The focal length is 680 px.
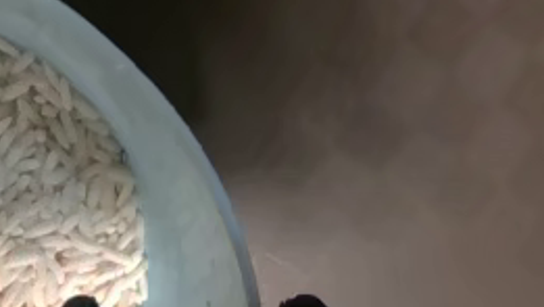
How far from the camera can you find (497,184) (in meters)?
0.147

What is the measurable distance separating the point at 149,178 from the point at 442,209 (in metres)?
0.066

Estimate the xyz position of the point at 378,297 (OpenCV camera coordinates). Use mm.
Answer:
(21, 30, 148)

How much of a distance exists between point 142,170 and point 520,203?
8.3 centimetres

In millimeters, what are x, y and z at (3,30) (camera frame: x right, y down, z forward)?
(-42, -19, 100)

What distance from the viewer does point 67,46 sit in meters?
0.098

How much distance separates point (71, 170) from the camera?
110 mm

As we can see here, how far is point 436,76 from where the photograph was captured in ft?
0.450

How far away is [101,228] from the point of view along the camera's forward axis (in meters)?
0.114

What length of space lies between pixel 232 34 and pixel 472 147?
2.16 inches

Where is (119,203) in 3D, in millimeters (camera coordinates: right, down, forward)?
(-26, 8, 114)

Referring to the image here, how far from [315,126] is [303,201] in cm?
1.5

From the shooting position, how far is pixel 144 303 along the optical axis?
0.389 feet

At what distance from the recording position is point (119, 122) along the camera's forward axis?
0.107 metres

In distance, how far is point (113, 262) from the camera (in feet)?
0.379

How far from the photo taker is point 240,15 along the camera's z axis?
0.407 feet

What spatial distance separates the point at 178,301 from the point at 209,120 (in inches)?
1.36

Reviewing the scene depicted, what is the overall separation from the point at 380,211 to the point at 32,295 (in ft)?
0.229
